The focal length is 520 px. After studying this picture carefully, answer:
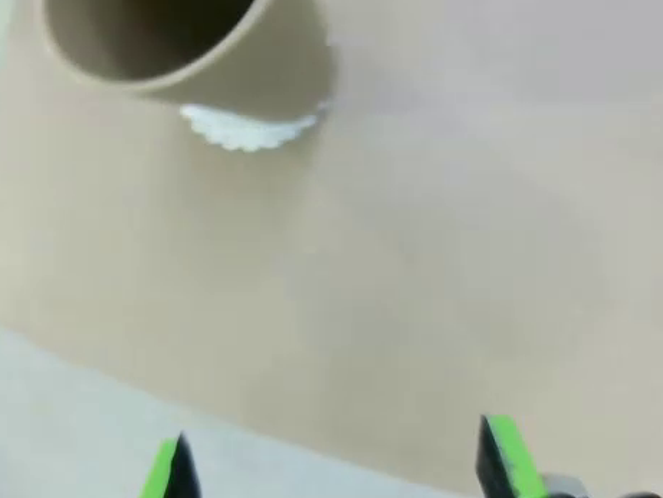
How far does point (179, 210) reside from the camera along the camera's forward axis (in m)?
0.31

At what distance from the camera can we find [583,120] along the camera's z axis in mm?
263

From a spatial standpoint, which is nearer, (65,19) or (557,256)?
(65,19)

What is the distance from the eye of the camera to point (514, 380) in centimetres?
28.2

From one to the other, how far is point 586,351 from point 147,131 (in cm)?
29.4

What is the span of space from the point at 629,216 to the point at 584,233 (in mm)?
30

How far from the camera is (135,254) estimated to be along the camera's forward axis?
1.027 feet

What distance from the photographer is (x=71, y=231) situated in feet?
1.05

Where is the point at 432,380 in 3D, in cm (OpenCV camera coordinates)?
(5.8, 7.5, 28.9)

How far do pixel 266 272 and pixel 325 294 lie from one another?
3.6 centimetres

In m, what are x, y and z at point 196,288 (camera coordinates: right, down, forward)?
(-0.081, 0.024, 0.308)

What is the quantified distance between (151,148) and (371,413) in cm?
20.8

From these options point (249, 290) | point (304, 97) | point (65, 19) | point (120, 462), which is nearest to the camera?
point (65, 19)

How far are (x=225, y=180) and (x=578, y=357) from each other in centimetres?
23.0

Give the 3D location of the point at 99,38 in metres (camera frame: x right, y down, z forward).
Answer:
(-0.082, -0.077, 0.165)

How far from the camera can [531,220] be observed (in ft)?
0.90

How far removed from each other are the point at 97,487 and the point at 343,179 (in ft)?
0.95

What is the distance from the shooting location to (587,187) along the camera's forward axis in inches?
10.47

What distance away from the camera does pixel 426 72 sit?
0.28 m

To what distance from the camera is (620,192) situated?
263 mm

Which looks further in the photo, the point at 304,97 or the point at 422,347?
the point at 422,347

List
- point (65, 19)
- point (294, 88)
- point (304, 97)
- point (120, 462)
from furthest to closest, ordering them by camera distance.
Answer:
point (120, 462)
point (304, 97)
point (294, 88)
point (65, 19)

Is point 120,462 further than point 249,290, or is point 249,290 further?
point 120,462
